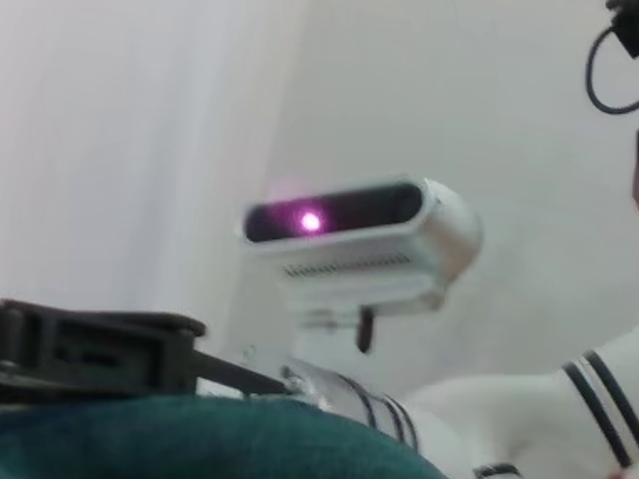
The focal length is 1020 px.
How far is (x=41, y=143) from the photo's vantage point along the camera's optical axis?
861 mm

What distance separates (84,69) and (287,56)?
0.617 m

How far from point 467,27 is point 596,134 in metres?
0.245

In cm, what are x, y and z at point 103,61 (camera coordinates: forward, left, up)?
(93.6, 19.0, 15.7)

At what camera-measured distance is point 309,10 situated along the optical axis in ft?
5.061

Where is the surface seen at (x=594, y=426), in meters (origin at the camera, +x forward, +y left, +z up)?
(0.488, -0.134, -0.091)

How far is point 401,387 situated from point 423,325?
0.093 m

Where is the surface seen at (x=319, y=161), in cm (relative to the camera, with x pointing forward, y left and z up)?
(149.9, 0.0, 11.3)

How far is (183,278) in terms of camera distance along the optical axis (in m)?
1.255

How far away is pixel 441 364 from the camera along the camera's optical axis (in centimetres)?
142.4

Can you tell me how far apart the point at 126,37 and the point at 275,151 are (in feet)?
1.822

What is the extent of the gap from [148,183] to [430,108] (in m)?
0.543

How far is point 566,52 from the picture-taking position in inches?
58.38

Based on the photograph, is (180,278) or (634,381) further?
(180,278)

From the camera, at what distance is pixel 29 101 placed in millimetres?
832

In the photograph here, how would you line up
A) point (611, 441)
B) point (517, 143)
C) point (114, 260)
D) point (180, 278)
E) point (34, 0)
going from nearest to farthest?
1. point (611, 441)
2. point (34, 0)
3. point (114, 260)
4. point (180, 278)
5. point (517, 143)

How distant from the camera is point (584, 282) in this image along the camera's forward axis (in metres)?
1.419

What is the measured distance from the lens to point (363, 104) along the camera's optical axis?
1.507 m

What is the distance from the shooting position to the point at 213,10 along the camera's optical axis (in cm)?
117.4

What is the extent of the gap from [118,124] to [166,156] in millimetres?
136

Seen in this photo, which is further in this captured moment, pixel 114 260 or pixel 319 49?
pixel 319 49

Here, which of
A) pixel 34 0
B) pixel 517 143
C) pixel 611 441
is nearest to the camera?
pixel 611 441

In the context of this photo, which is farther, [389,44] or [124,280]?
[389,44]
